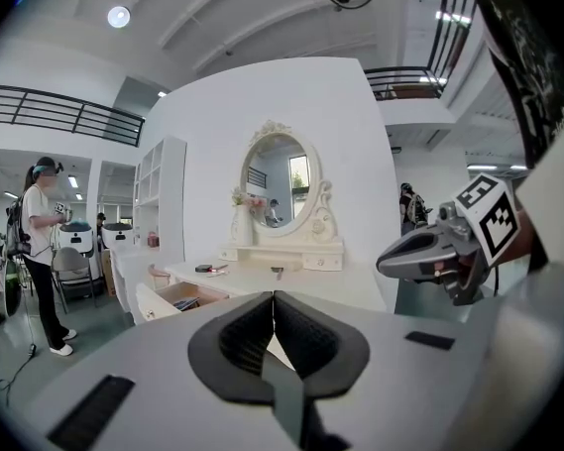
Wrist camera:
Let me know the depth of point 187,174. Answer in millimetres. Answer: 1295 mm
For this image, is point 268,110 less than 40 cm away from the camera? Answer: no
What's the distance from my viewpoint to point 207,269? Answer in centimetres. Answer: 63.0 cm
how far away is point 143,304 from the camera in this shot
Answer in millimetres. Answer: 402 mm
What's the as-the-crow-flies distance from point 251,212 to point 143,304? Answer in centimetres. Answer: 70.7 cm
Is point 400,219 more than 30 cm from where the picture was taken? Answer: yes
